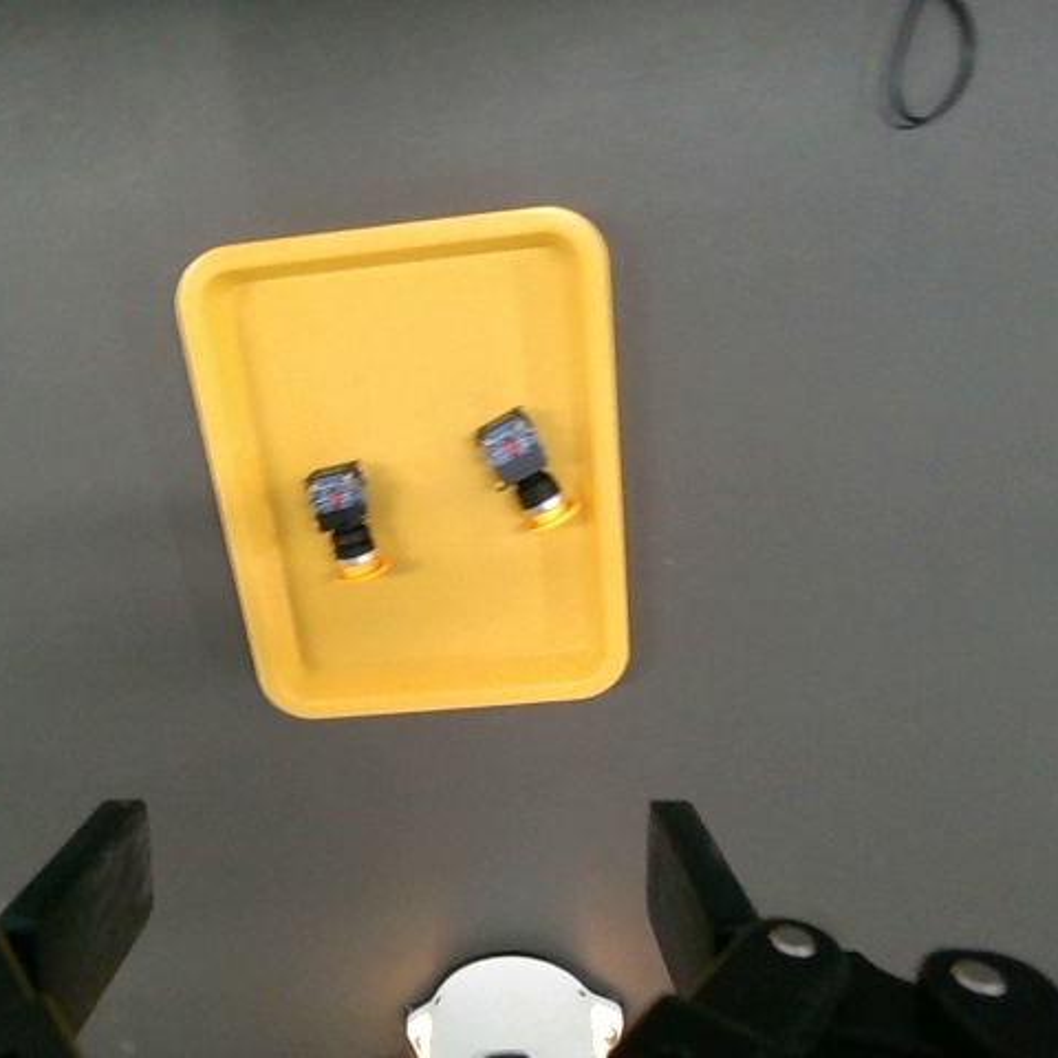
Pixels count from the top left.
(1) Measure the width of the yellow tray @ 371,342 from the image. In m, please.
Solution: 0.266 metres.
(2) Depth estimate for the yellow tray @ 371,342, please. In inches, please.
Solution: 22.1 inches.
